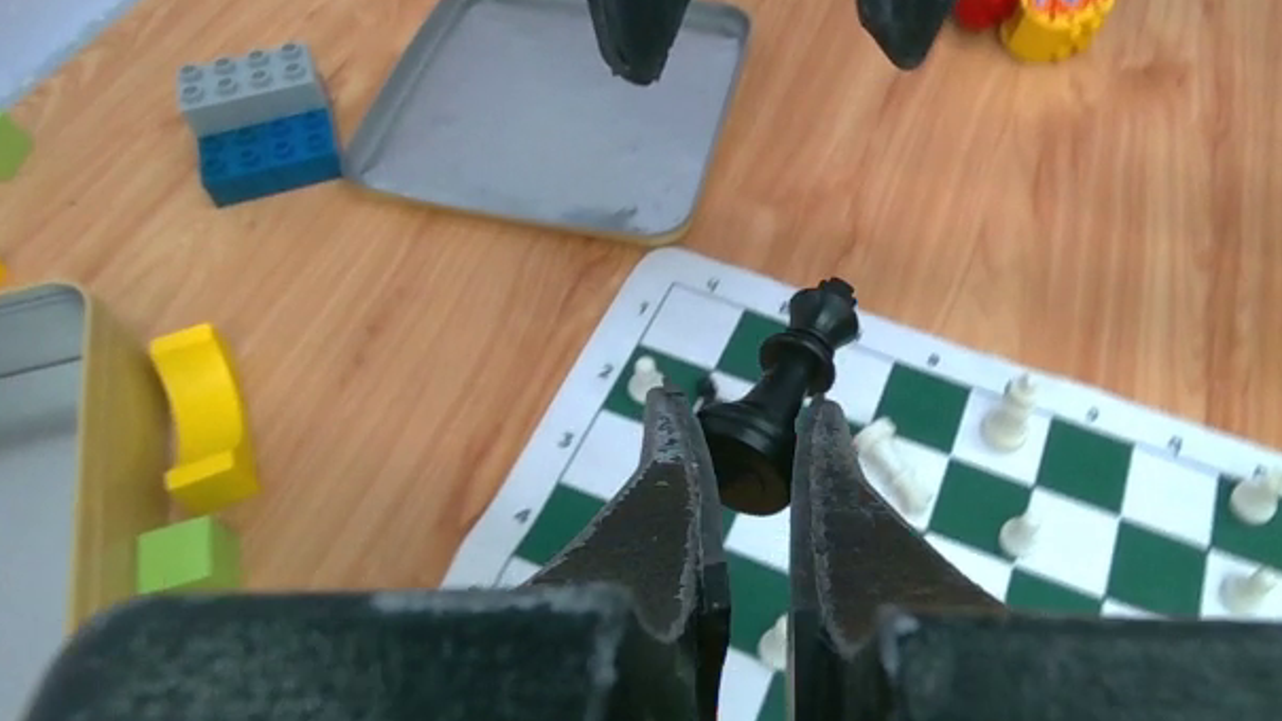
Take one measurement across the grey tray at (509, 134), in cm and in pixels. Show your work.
Real size ≈ 18.7 cm
Edge pixels: (391, 74), (719, 129)
Apparent size = √((719 − 391)² + (129 − 74)²) = 333 px
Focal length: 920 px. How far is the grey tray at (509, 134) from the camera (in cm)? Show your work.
Distance from the camera = focal length × real size / apparent size = 920 × 18.7 / 333 = 51.7 cm
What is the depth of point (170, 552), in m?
0.33
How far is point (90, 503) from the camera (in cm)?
31.1
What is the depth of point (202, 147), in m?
0.45
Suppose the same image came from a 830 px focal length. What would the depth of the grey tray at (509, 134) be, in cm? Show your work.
Distance from the camera = focal length × real size / apparent size = 830 × 18.7 / 333 = 46.6 cm
